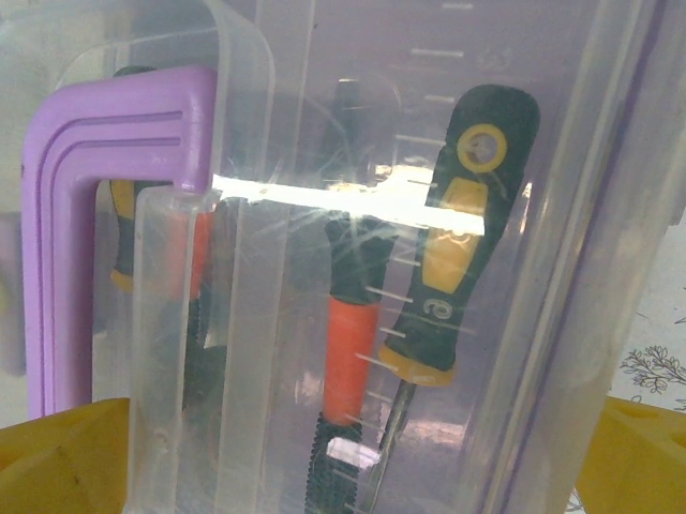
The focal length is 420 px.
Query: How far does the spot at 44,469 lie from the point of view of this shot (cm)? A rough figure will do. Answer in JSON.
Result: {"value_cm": 6}
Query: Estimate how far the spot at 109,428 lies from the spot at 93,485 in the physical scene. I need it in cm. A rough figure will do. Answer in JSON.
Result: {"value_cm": 1}
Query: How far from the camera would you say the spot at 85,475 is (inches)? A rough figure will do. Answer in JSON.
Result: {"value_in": 3}
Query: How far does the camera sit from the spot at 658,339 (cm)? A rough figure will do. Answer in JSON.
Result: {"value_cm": 15}
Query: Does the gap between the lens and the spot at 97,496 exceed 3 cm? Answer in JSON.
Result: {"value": true}
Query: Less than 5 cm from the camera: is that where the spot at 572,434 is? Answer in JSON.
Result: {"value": false}
